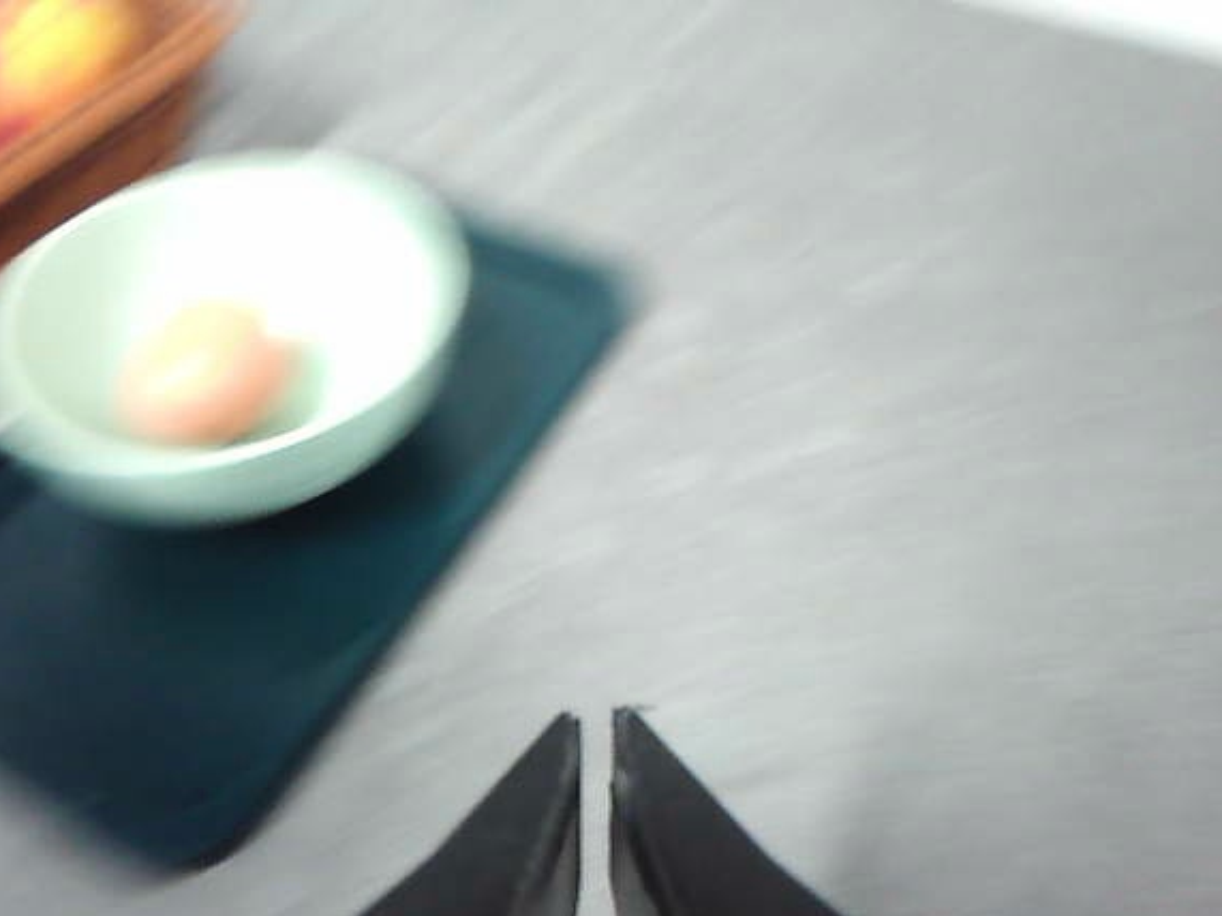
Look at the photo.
<question>Which half of the frame is the better place to drop a tool that must not touch the bowl at (330, 245), left or right?</question>
<answer>Right</answer>
<question>To tow the bowl at (330, 245) closer to the centre of the photo, which side of it should the rope be tied to, left or right?</question>
<answer>Right</answer>
